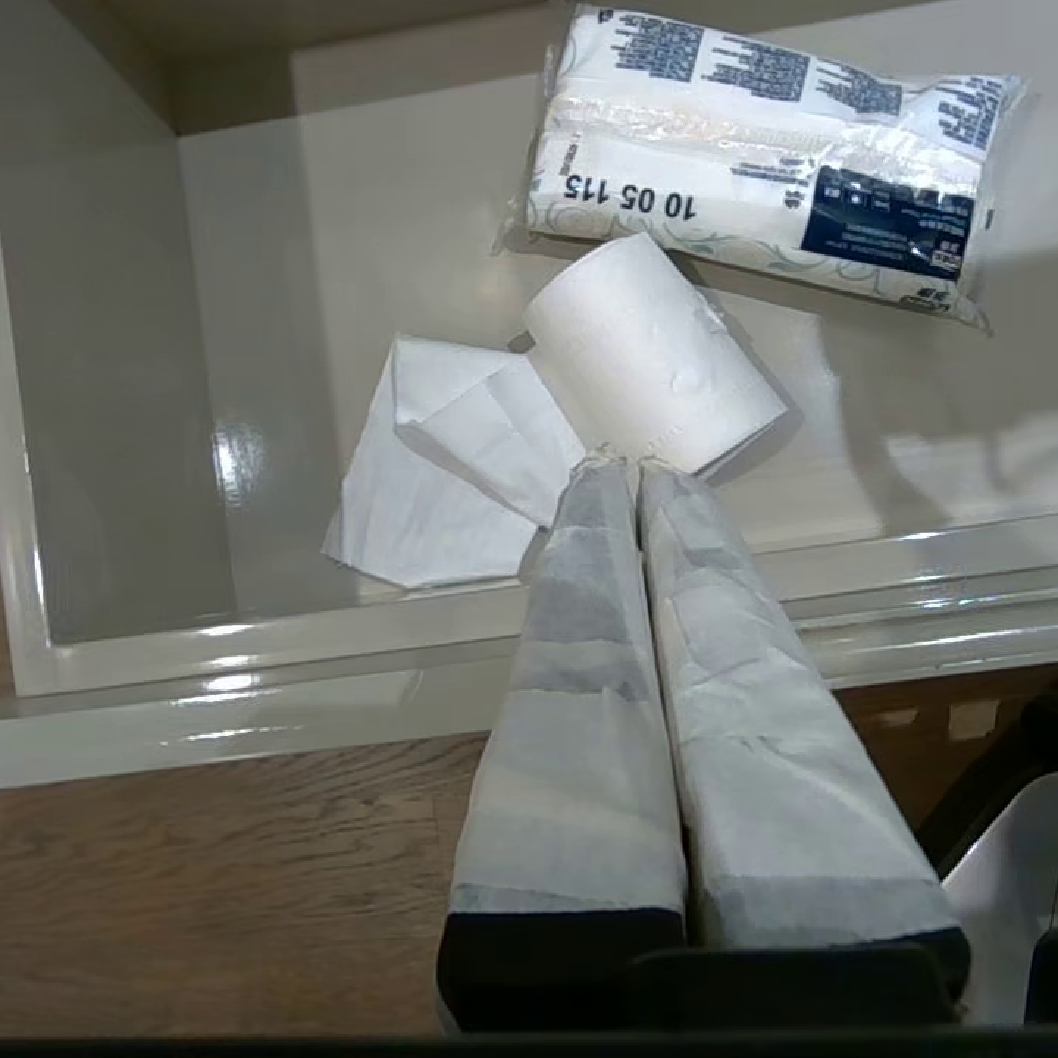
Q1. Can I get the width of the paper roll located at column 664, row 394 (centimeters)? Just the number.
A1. 7.8

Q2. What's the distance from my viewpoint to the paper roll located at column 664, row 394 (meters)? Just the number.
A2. 0.392

